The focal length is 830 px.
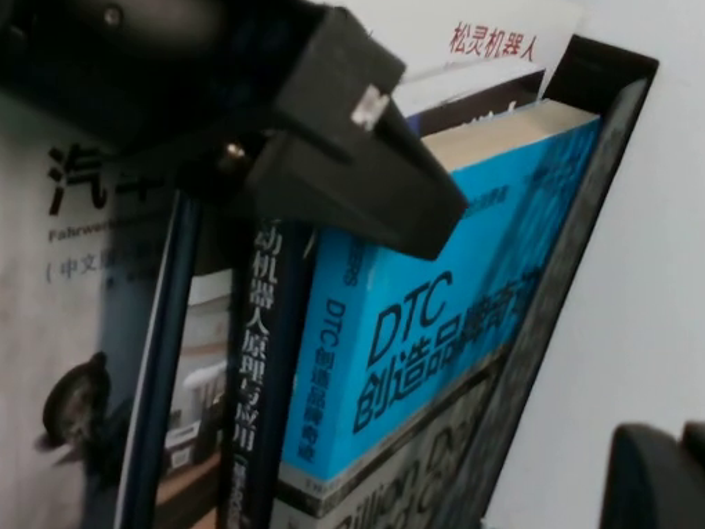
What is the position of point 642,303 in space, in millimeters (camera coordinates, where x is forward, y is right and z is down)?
(456, 156, 21)

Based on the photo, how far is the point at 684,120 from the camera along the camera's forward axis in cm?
42.2

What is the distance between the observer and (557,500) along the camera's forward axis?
1.611 feet

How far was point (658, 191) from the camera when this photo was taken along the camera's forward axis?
0.436 m

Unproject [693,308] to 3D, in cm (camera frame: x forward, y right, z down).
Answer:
(44.8, 17.9, 2.3)

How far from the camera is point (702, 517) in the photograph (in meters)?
0.088

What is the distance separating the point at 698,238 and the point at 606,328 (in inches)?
2.70

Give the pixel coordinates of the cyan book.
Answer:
(443, 326)

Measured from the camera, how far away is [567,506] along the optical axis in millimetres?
489

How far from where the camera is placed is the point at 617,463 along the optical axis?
11.2 cm

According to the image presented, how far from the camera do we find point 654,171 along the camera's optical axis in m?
0.434

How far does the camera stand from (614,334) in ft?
1.525

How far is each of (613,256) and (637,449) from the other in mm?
365
